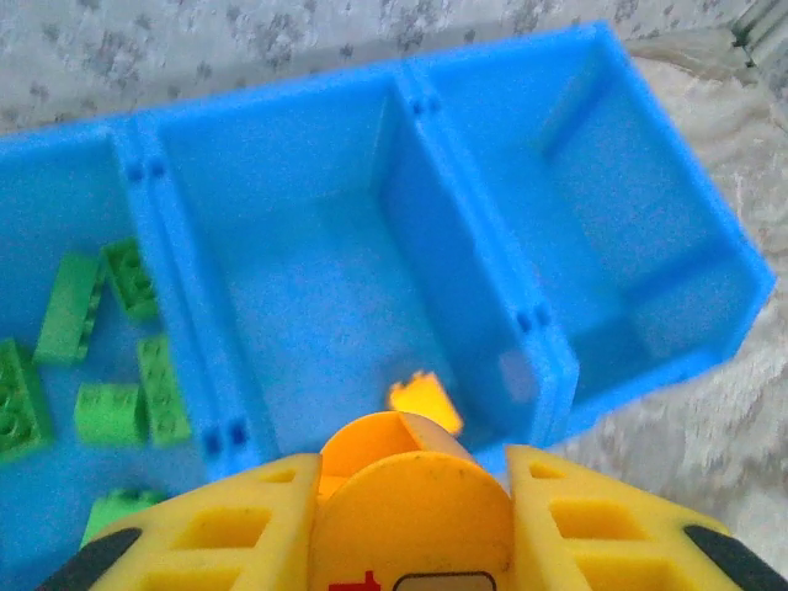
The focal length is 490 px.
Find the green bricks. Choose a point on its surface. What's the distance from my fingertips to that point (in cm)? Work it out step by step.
Where the fingertips would meet: at (406, 478), depth: about 9.3 cm
Green bricks: at (113, 414), depth: about 26.7 cm
Forward = object depth - fingertip depth = 26.7 - 9.3 = 17.4 cm
Right of the fingertips: about -16.1 cm
Down from the fingertips: about 3.1 cm
Straight-line distance = sqrt(forward^2 + right^2 + down^2) = sqrt(17.4^2 + (-16.1)^2 + 3.1^2) = 23.9 cm
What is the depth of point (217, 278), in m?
0.305
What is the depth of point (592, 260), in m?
0.385
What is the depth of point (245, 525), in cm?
7.0
